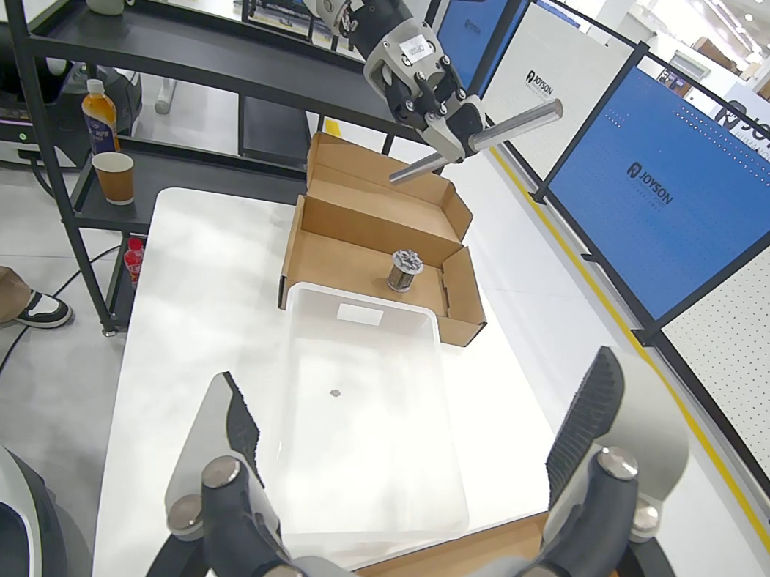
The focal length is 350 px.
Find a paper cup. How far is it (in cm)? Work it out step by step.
Pixel: (113, 166)
Opposite edges: (112, 152), (112, 203)
Size in the image = 203 - 152 = 51 px
Physical size: about 10.3 cm
Distance = focal length * physical size / size in the image = 350 * 10.3 / 51 = 70.7 cm
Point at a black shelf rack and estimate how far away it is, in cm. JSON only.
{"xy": [247, 58], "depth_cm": 69.3}
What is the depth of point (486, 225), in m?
2.11
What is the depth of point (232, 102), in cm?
203.5
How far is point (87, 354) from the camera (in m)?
1.02
